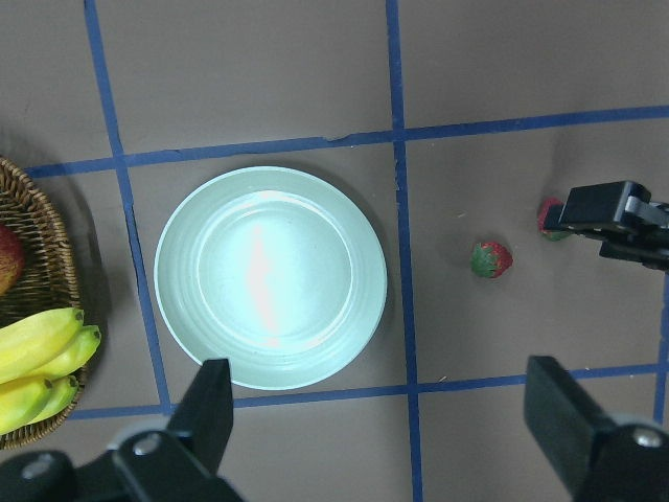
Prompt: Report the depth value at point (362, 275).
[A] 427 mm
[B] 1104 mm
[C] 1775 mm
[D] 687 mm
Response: [A]

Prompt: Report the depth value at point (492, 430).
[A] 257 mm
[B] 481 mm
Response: [B]

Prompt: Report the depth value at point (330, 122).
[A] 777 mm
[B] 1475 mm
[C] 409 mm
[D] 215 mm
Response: [C]

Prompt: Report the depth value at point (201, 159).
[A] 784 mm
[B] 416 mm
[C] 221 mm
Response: [B]

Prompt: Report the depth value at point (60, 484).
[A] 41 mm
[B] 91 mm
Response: [B]

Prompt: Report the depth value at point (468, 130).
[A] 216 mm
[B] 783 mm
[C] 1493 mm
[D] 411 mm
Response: [D]

